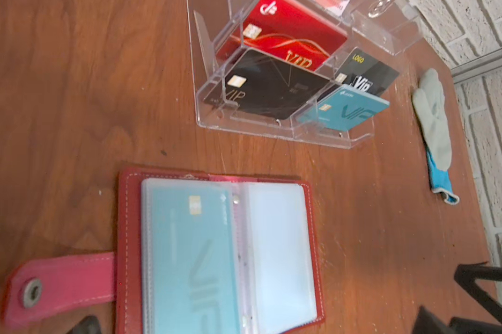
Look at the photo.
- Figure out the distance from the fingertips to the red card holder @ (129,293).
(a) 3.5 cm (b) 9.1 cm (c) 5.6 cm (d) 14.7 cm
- b
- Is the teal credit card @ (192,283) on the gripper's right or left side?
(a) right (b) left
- b
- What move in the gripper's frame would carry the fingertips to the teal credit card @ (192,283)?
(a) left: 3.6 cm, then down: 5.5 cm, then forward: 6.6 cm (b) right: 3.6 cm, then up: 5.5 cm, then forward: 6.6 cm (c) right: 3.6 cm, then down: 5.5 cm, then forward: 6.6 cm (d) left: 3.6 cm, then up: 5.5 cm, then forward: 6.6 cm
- a
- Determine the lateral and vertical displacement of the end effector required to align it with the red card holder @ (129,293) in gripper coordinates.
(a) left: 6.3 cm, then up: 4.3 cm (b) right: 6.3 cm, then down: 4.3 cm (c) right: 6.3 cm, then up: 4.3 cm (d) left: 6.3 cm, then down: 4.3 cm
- d
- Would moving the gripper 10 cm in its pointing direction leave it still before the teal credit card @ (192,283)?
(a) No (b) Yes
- a
